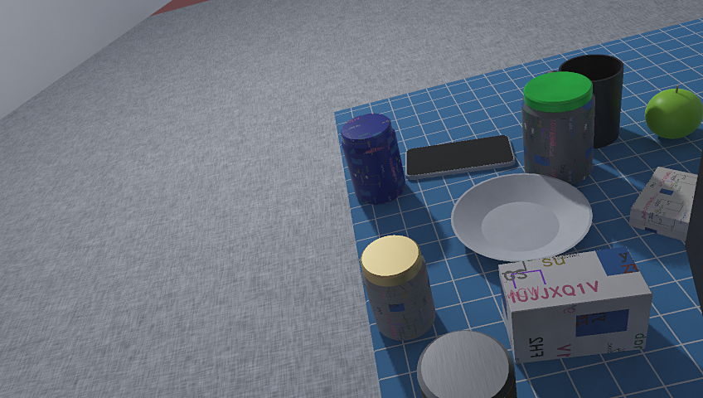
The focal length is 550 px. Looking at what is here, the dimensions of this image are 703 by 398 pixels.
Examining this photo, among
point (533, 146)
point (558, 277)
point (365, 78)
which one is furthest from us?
point (365, 78)

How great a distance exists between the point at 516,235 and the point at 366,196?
0.213 m

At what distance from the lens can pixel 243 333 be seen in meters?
1.625

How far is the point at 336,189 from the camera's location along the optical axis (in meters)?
2.094

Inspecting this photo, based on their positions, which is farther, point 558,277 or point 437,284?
point 437,284

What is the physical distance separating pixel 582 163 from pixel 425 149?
23.6 cm

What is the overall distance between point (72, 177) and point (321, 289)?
1642mm

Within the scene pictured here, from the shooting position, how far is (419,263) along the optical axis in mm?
542

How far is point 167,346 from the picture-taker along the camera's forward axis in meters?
1.655

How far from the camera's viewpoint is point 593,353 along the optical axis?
20.65 inches

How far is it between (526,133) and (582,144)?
68mm

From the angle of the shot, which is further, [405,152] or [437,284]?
[405,152]

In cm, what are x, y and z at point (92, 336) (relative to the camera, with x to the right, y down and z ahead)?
(-82.6, 43.8, 176.2)

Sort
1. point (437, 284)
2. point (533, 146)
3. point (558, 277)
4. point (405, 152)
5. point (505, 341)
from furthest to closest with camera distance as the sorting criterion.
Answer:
point (405, 152) > point (533, 146) > point (437, 284) > point (505, 341) > point (558, 277)

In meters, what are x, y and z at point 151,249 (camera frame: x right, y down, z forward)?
(-0.746, 0.190, 2.058)

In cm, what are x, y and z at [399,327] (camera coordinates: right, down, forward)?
(5.0, 13.3, 56.9)

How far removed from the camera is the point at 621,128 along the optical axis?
2.607 ft

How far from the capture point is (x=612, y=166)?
0.735 metres

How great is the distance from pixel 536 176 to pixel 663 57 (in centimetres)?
40.4

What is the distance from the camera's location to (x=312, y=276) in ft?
5.739

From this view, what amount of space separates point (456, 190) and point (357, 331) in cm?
86.5

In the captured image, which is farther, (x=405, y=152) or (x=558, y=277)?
(x=405, y=152)

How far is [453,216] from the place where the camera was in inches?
27.24
